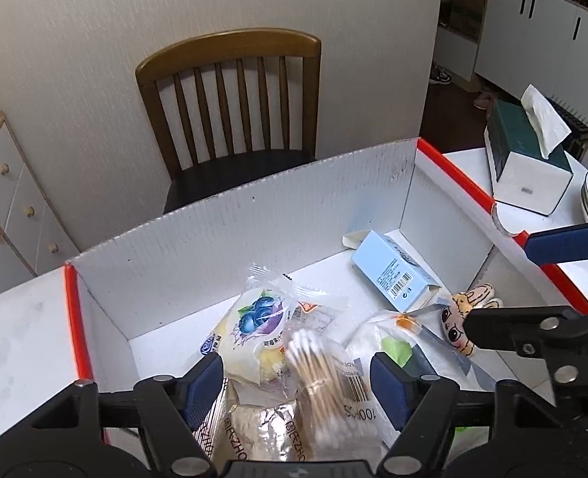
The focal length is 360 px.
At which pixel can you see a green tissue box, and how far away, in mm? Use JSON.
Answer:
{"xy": [531, 164], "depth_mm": 332}

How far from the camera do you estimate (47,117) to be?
724 mm

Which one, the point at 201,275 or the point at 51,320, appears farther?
the point at 51,320

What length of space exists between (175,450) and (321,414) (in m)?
0.14

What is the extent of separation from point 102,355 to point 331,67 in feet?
3.31

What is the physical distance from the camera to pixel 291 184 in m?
0.25

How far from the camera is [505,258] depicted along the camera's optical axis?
22.4cm

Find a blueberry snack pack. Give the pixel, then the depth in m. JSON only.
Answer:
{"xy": [260, 324], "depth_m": 0.227}

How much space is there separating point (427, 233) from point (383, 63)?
3.047ft

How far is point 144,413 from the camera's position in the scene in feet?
0.25

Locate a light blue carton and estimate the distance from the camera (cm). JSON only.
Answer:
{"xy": [393, 268], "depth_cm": 27.3}

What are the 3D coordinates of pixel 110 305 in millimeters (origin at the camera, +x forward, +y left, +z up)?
(237, 135, -46)

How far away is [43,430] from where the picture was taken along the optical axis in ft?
0.19

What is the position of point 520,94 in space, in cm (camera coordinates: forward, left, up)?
(185.5, -143.5, 96.0)

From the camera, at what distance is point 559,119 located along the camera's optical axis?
12.03 inches

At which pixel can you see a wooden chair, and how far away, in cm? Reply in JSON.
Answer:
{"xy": [245, 106], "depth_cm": 93.5}

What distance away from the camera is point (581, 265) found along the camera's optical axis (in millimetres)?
315

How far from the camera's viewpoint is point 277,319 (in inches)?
9.01

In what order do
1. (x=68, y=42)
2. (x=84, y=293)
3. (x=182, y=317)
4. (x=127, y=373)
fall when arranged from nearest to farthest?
(x=84, y=293)
(x=127, y=373)
(x=182, y=317)
(x=68, y=42)

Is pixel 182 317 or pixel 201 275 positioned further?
pixel 182 317

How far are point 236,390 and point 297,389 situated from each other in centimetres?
4.1
